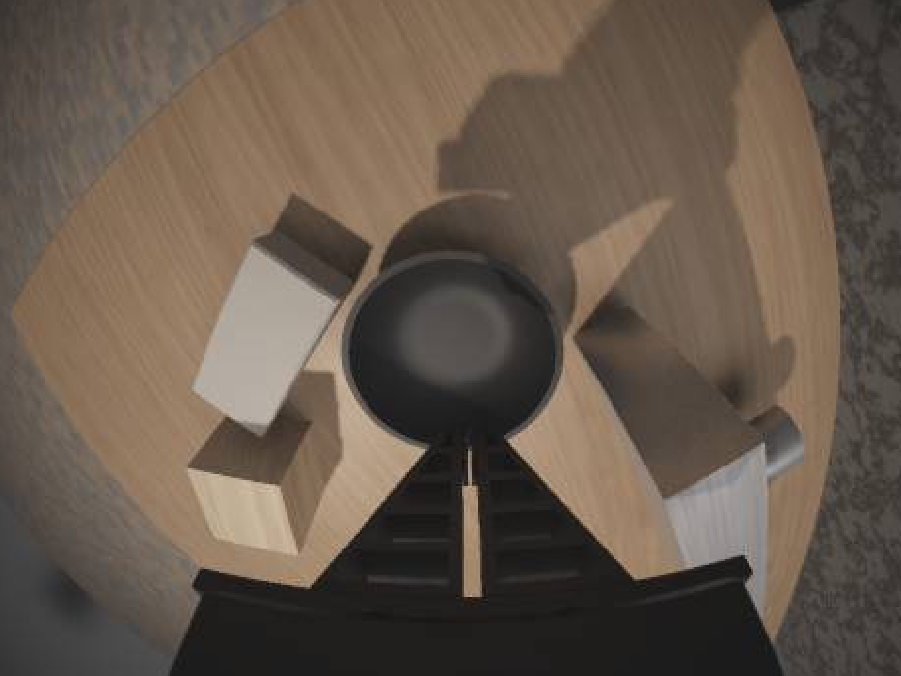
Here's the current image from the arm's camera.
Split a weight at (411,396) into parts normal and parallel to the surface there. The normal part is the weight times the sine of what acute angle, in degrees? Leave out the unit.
42
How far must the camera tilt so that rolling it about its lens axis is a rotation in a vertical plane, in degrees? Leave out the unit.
67
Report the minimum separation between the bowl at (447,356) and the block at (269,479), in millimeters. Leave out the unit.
45
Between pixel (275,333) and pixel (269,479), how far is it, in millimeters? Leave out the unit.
64
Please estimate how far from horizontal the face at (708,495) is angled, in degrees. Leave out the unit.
0
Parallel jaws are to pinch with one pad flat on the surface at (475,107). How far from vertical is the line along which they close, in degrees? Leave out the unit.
0
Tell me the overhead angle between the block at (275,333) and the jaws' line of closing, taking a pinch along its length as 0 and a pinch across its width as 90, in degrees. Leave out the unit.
52
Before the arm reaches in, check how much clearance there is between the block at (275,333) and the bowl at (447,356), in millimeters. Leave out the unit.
6
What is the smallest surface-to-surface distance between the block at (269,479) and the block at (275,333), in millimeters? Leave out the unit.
5
